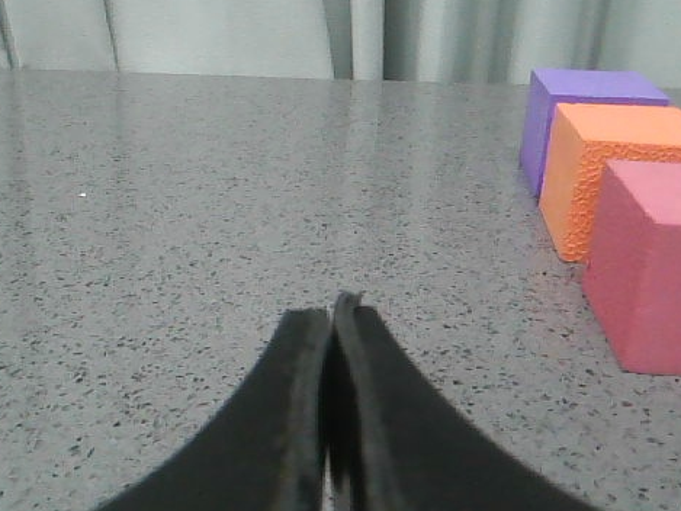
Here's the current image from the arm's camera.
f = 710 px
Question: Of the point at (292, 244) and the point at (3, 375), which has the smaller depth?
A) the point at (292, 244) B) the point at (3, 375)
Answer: B

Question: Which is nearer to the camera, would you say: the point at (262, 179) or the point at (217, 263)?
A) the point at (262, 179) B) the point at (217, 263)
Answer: B

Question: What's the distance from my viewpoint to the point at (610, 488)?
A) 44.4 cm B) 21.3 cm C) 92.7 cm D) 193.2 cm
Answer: B

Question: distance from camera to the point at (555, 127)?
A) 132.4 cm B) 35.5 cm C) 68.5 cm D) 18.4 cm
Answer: B

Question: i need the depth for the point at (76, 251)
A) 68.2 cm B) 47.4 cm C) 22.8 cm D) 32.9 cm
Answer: D

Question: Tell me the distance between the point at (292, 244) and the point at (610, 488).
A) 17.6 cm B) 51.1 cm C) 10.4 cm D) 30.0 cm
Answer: A

